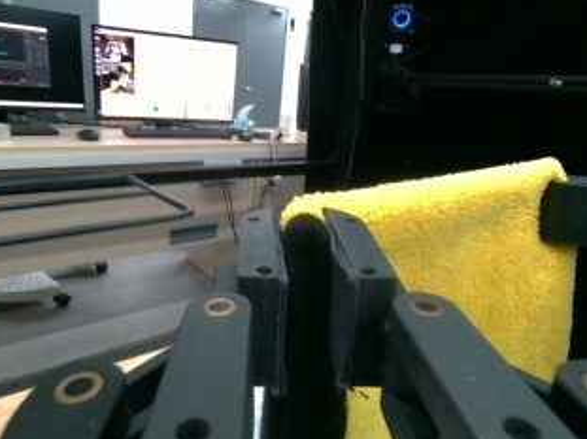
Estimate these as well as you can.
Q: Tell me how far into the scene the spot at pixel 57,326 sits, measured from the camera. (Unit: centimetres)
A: 153.1 centimetres.
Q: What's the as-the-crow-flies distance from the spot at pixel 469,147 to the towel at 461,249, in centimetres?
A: 135.8 centimetres.
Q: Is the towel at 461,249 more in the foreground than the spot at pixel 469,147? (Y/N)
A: Y.
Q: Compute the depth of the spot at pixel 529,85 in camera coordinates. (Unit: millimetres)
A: 1166 millimetres.
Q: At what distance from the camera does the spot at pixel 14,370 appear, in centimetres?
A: 128.2 centimetres.
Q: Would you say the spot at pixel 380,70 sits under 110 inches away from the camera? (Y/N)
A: Y.
